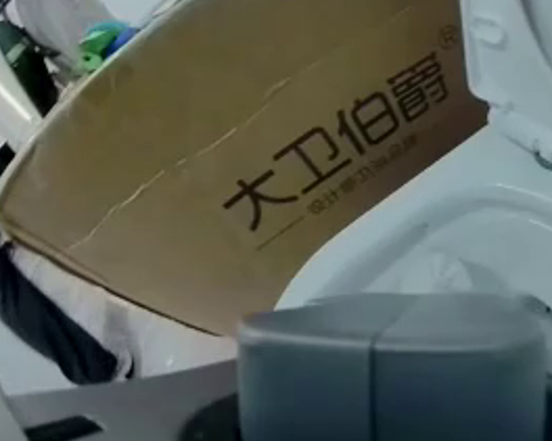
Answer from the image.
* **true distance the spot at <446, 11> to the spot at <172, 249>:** 18 inches
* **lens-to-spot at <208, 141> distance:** 14 inches
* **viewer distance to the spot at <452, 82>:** 14 inches
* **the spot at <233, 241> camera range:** 18 inches
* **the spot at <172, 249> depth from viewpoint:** 18 inches
